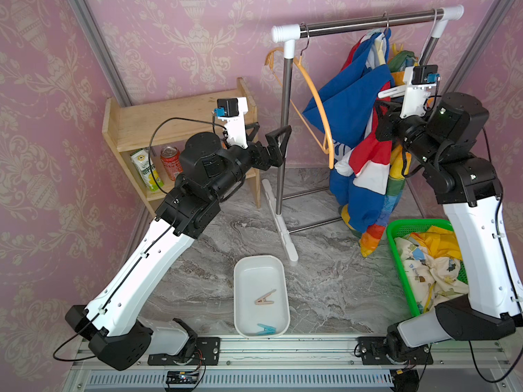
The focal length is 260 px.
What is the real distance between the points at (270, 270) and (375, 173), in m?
0.481
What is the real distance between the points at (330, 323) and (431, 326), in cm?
32.6
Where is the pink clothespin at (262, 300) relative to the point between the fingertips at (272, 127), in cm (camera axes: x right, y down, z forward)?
-2.9, 49.5, 27.6
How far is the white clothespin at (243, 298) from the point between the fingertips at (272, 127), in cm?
57.8
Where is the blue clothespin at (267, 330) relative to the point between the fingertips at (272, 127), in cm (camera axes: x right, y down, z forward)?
-1.3, 56.4, 22.6
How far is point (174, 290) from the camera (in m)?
0.870
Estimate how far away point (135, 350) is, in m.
0.431
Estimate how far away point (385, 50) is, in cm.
63.3
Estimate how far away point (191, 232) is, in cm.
43.3
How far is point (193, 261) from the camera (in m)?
0.936
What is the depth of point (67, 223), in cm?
72.8
